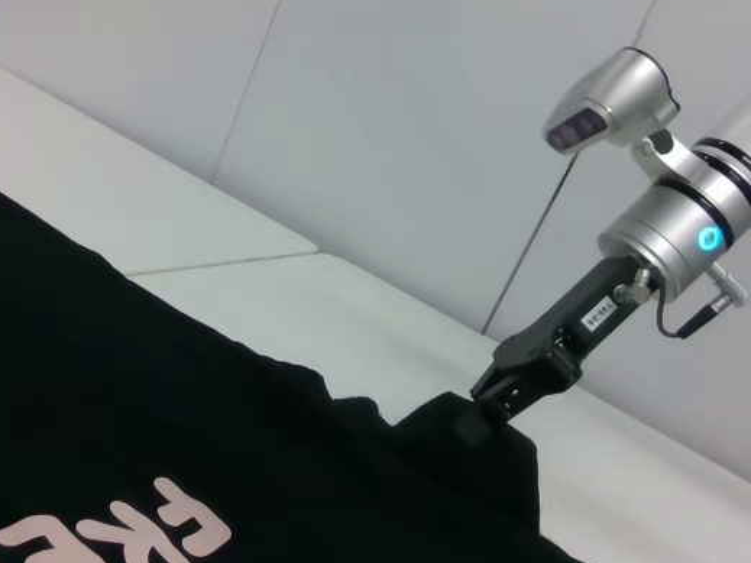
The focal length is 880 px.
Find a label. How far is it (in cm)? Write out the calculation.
Location: (601, 311)
Edges: (587, 326), (611, 301)
Size in the image = √((611 - 587)² + (326 - 301)²) = 35 px
True size ≈ 2.1 cm
Depth = focal length · true size / size in the image = 880 · 2.1 / 35 = 52.8 cm
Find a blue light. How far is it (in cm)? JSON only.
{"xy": [711, 238], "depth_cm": 52.9}
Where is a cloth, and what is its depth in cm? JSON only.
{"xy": [61, 459], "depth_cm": 40.2}
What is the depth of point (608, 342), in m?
0.839
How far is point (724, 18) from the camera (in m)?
0.769
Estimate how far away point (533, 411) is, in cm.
73.8
